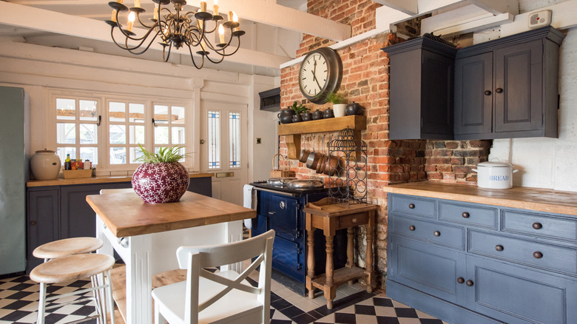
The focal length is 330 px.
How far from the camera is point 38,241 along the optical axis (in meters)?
3.84

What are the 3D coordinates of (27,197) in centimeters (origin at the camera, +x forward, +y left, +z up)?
(373, 298, -40)

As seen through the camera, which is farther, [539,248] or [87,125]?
[87,125]

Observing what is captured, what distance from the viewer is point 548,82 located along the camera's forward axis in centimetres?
253

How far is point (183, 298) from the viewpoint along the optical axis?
1608 mm

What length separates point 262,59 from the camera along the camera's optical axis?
15.4ft

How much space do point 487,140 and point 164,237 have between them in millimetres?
2883

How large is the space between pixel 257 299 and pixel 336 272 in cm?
174

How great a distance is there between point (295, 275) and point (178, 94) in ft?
12.4

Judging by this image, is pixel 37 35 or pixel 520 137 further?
pixel 37 35

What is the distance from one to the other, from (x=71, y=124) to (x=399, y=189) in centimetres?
454

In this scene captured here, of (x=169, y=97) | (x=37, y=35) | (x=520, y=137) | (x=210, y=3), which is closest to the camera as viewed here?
(x=520, y=137)

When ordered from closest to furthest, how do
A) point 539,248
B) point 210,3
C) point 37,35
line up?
1. point 539,248
2. point 210,3
3. point 37,35

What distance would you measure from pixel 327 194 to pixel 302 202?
323 mm

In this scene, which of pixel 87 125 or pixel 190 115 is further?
pixel 190 115

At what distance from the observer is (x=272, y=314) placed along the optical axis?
9.06 ft

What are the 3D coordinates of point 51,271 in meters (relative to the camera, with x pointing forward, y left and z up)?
(1.74, 1.26, -0.58)

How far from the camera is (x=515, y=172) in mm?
2895

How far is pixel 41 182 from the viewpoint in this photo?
3.82 metres

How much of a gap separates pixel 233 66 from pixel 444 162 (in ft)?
13.9

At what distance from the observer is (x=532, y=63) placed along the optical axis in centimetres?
252

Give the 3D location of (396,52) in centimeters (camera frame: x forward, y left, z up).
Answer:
(300, -99, 100)

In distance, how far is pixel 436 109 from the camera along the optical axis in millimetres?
2947
